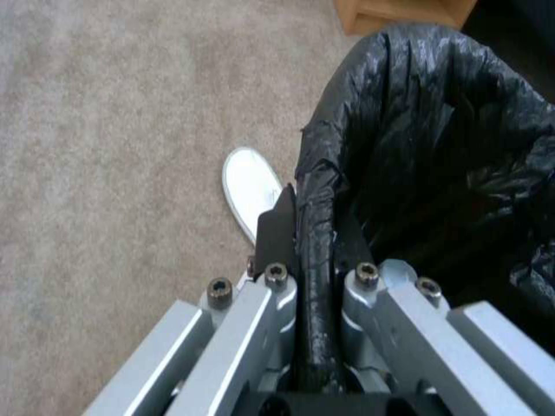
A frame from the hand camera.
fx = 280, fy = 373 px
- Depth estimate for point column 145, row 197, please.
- Point column 145, row 197 sits about 0.504 m away.
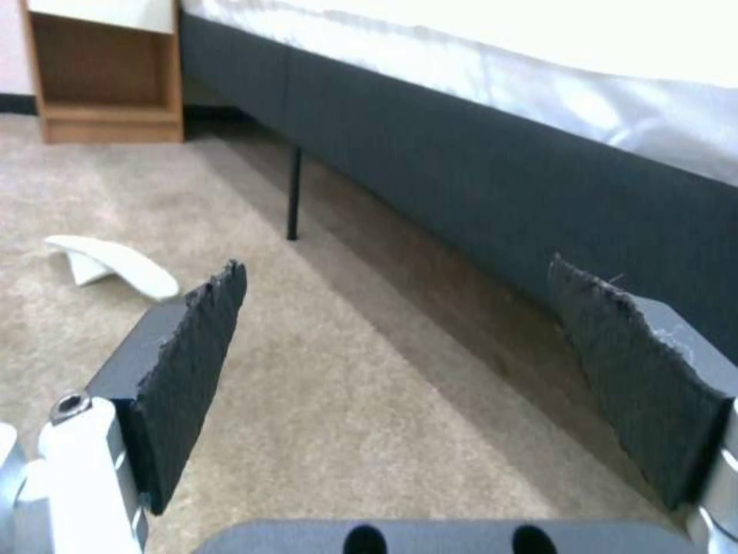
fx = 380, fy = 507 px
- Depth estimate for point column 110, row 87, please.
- Point column 110, row 87 sits about 1.407 m away.
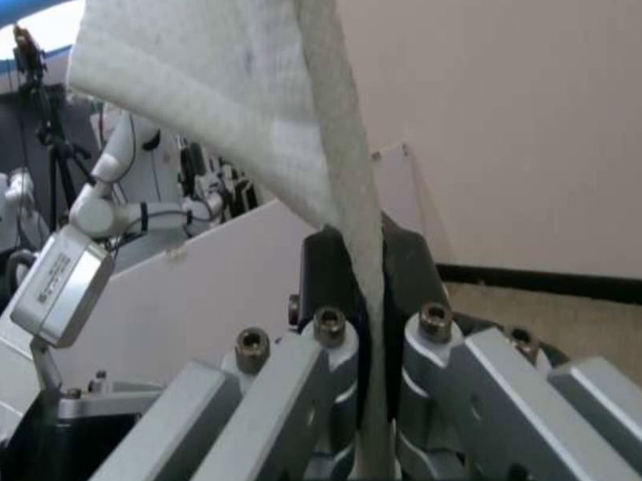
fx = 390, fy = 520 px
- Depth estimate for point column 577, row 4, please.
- Point column 577, row 4 sits about 0.889 m away.
